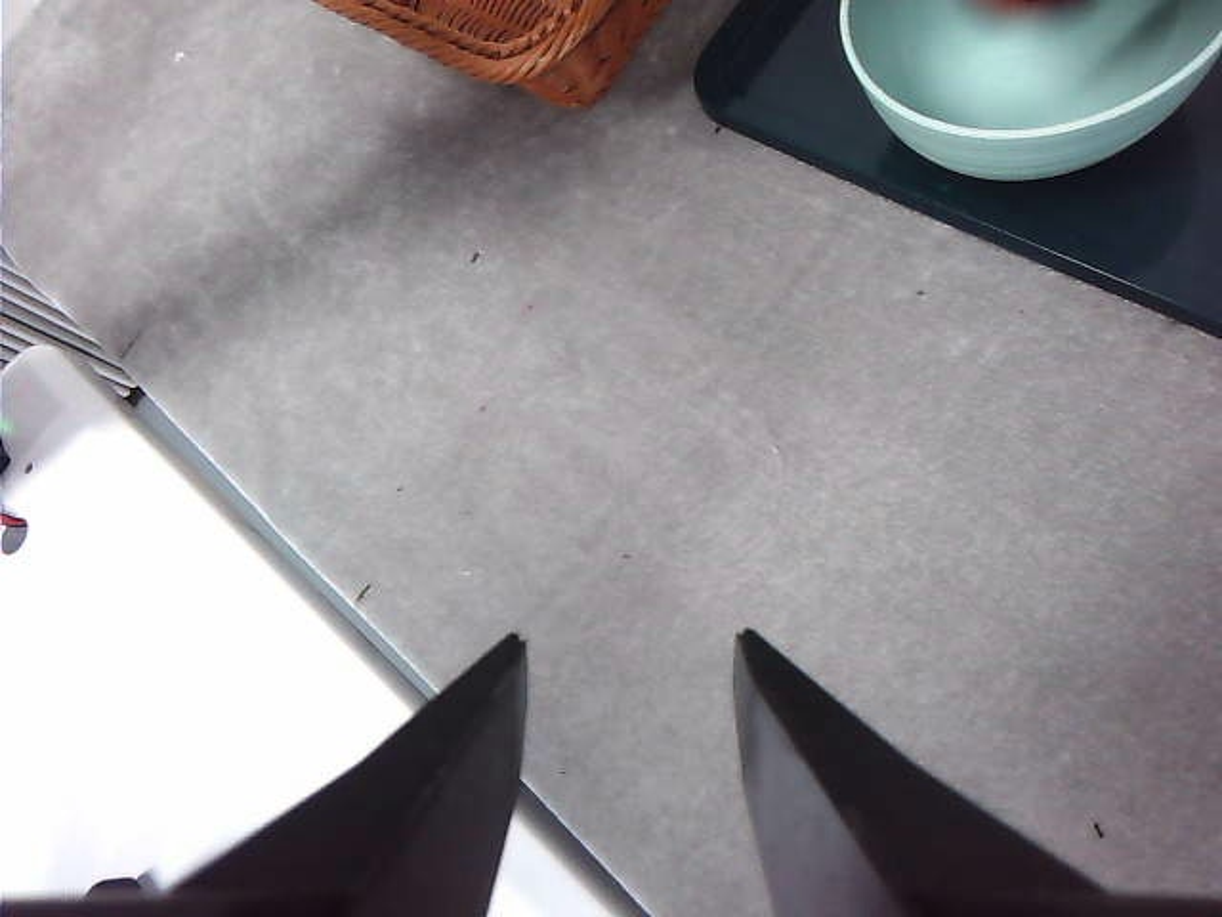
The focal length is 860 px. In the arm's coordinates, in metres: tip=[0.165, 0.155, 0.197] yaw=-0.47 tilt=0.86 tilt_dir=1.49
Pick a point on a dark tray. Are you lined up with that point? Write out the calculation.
Dark tray: at (1131, 224)
Where the gripper would land if it went straight down: (849, 757)
Gap right in the image: about 0.110 m
Gap up in the image: about 0.165 m
Image right, in the arm's axes = (cos(yaw), sin(yaw)) = (cos(-0.47), sin(-0.47)) = (0.892, -0.453)
Image up, in the arm's axes = (-sin(yaw), cos(yaw)) = (0.453, 0.892)
Move = gap right * image right + gap up * image up = 0.110 * (0.892, -0.453) + 0.165 * (0.453, 0.892) = (0.173, 0.097) m
Goal = tip + move = (0.165, 0.155) + (0.173, 0.097) = (0.338, 0.252) m
Distance to move = sqrt(0.173^2 + 0.097^2) = 0.198 m
Lined up (within 0.02 m)? 0.198 >= 0.02, so no
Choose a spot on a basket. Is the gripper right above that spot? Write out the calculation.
Basket: at (562, 48)
Where the gripper would land if it went straight down: (849, 757)
Gap right in the image: about -0.070 m
Gap up in the image: about 0.254 m
Image right, in the arm's axes = (cos(yaw), sin(yaw)) = (cos(-0.47), sin(-0.47)) = (0.892, -0.453)
Image up, in the arm's axes = (-sin(yaw), cos(yaw)) = (0.453, 0.892)
Move = gap right * image right + gap up * image up = -0.070 * (0.892, -0.453) + 0.254 * (0.453, 0.892) = (0.053, 0.258) m
Goal = tip + move = (0.165, 0.155) + (0.053, 0.258) = (0.218, 0.413) m
Distance to move = sqrt(0.053^2 + 0.258^2) = 0.263 m
Lined up (within 0.02 m)? 0.263 >= 0.02, so no
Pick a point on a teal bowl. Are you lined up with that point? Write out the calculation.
Teal bowl: at (1037, 90)
Where the gripper would land if it went straight down: (849, 757)
Gap right in the image: about 0.092 m
Gap up in the image: about 0.226 m
Image right, in the arm's axes = (cos(yaw), sin(yaw)) = (cos(-0.47), sin(-0.47)) = (0.892, -0.453)
Image up, in the arm's axes = (-sin(yaw), cos(yaw)) = (0.453, 0.892)
Move = gap right * image right + gap up * image up = 0.092 * (0.892, -0.453) + 0.226 * (0.453, 0.892) = (0.184, 0.160) m
Goal = tip + move = (0.165, 0.155) + (0.184, 0.160) = (0.349, 0.315) m
Distance to move = sqrt(0.184^2 + 0.160^2) = 0.244 m
Lined up (within 0.02 m)? 0.244 >= 0.02, so no
